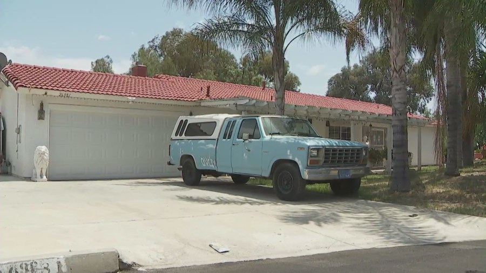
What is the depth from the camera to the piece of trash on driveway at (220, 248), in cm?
627.1
